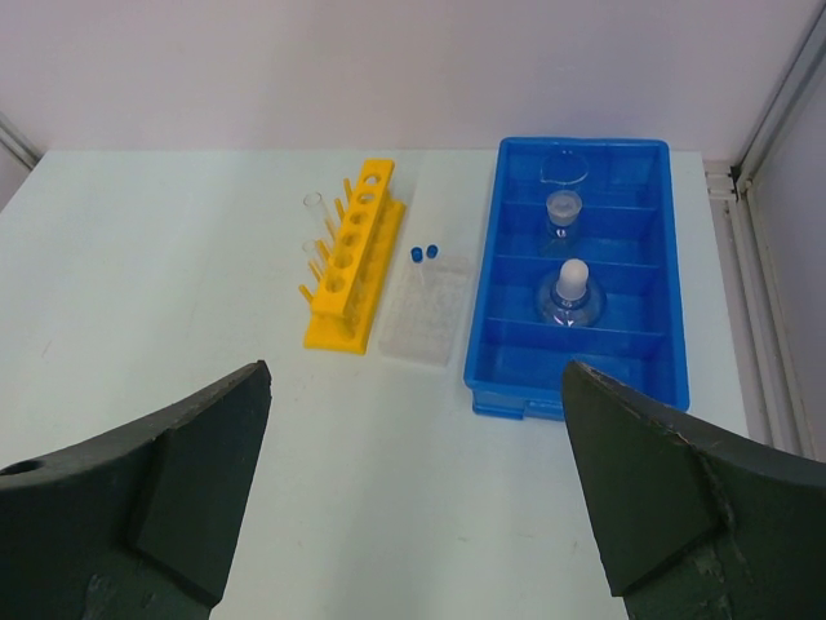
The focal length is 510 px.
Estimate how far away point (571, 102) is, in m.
0.653
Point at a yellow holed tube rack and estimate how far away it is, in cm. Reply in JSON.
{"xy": [351, 274], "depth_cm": 55.4}
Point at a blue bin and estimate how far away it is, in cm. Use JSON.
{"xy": [520, 354], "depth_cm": 56.8}
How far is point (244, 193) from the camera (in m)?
0.778
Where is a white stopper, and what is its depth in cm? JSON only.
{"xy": [572, 283], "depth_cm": 50.2}
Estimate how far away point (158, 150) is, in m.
0.869
